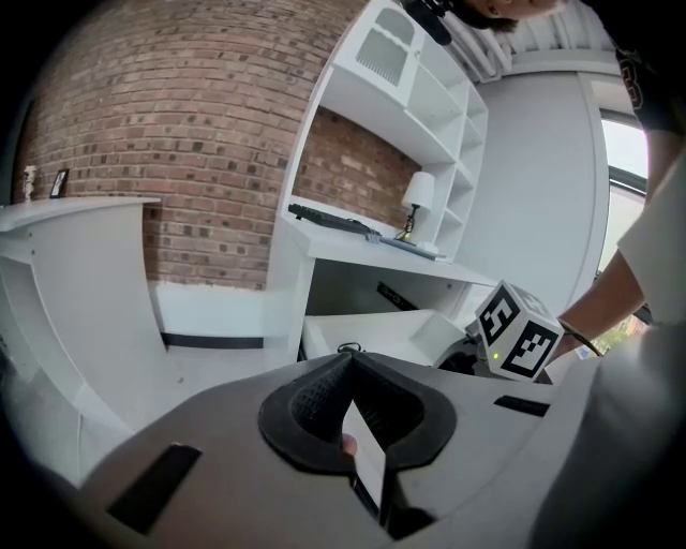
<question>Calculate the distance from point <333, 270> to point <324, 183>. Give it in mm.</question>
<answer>approximately 432 millimeters</answer>
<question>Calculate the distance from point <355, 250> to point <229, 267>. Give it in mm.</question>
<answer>approximately 761 millimeters</answer>
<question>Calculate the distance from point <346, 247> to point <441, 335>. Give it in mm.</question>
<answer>approximately 364 millimeters</answer>
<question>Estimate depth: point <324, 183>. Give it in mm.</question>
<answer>approximately 719 millimeters</answer>
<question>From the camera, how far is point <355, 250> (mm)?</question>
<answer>approximately 151 millimeters</answer>
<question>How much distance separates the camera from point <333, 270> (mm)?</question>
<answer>approximately 821 millimeters</answer>
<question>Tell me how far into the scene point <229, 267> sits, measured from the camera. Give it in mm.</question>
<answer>approximately 665 millimeters</answer>
